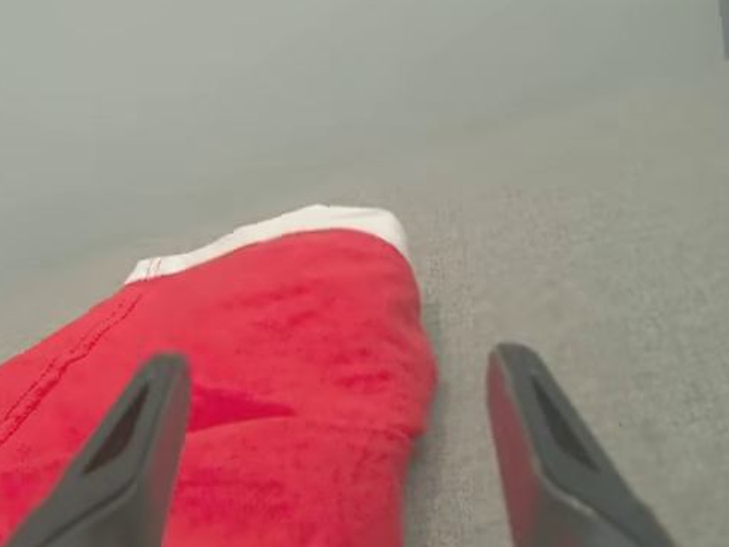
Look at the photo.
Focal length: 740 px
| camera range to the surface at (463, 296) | 282 millimeters |
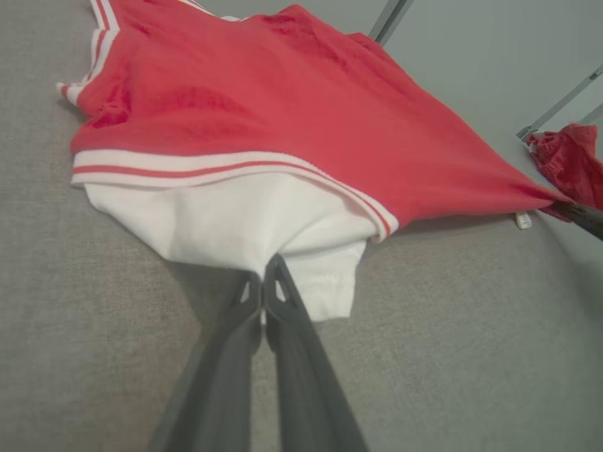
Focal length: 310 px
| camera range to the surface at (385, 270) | 186 millimeters |
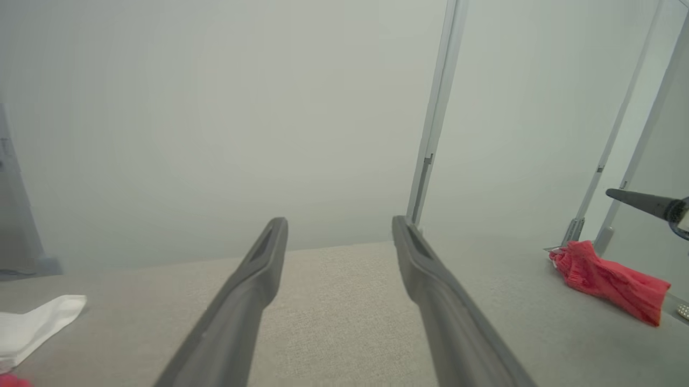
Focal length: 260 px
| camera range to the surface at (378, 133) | 744 millimeters |
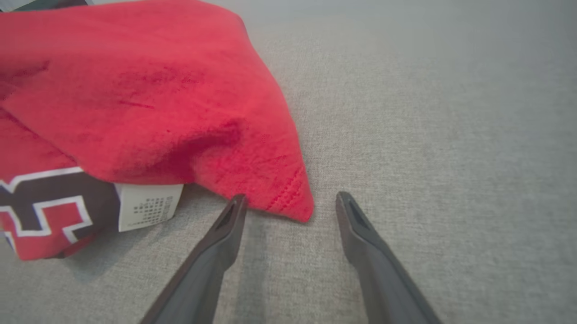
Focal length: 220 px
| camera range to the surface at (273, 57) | 216 millimeters |
